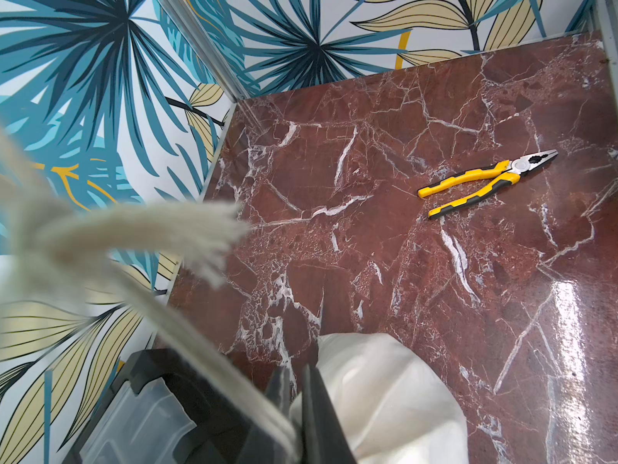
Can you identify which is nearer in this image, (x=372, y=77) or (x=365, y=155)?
(x=365, y=155)

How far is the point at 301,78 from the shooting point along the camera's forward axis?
672mm

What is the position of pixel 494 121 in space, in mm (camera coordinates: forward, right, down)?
(434, 297, -167)

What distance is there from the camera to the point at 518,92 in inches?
17.27

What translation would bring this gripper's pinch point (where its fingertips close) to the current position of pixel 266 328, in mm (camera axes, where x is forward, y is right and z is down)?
(344, -68, 103)

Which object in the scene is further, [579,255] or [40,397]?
[40,397]

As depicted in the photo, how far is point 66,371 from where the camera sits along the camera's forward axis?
0.410m

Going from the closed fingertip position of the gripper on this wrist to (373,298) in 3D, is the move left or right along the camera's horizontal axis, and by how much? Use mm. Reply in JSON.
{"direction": "right", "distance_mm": 101}

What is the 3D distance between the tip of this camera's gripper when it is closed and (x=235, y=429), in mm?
239

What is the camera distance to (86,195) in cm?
42.7

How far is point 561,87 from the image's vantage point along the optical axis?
1.370ft

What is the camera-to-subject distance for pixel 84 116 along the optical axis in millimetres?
420

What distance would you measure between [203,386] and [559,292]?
440 mm

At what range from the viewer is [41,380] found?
0.381m

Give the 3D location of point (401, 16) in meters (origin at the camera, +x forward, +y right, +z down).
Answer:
(0.511, 0.177, -0.389)

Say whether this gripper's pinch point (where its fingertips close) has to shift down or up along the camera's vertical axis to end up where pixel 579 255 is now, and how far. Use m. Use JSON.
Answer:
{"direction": "up", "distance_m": 0.023}

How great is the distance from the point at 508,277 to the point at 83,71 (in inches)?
28.11

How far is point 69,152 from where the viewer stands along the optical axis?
0.403m

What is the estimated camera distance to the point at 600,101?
0.392 meters

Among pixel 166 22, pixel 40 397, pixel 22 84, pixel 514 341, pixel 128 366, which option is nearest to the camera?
pixel 128 366

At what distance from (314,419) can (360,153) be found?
48.1 cm

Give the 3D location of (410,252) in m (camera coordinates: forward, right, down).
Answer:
(0.405, 0.153, 0.029)

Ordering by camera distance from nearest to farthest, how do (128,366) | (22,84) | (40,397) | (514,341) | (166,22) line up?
(128,366), (514,341), (22,84), (40,397), (166,22)

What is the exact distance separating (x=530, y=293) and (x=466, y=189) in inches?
6.04

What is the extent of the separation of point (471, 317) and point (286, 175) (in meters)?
0.389

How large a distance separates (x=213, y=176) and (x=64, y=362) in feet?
1.422

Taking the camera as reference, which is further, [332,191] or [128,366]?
[332,191]
